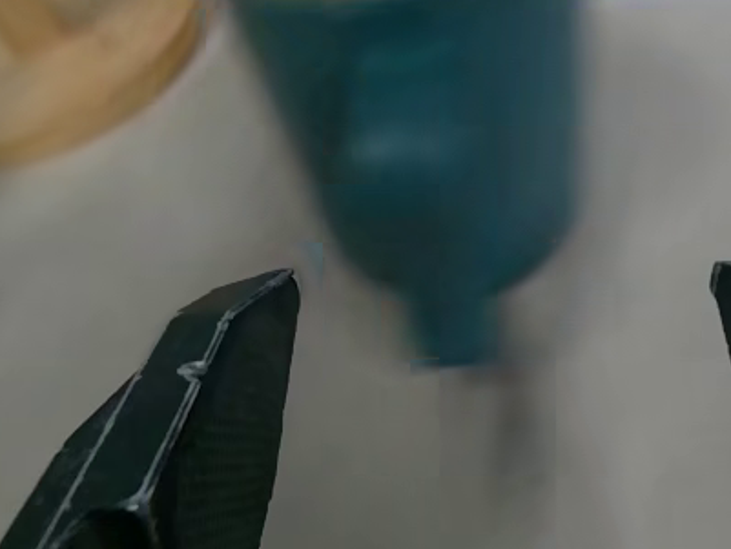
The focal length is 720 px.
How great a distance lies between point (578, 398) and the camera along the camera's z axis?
157 millimetres

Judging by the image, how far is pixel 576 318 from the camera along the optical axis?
0.168 m

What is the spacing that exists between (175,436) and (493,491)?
3.97 inches

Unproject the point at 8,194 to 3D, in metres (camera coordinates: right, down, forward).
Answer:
(-0.123, -0.028, 0.258)

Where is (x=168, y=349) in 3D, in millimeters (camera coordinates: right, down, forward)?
(-19, 7, 75)

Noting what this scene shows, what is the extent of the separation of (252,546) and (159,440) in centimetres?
2.2

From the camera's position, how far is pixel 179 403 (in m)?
0.068

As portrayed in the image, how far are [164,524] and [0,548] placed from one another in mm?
12

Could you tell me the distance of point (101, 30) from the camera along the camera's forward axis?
0.271 metres

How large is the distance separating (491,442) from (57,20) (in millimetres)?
222

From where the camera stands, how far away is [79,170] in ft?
0.841

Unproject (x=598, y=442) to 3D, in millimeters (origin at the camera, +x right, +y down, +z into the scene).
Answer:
(49, 35, 151)

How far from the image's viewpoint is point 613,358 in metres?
0.160

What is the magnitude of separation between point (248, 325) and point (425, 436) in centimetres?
8.8

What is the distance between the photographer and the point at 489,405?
0.531ft

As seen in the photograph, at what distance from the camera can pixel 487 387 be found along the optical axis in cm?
16.4

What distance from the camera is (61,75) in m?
0.263
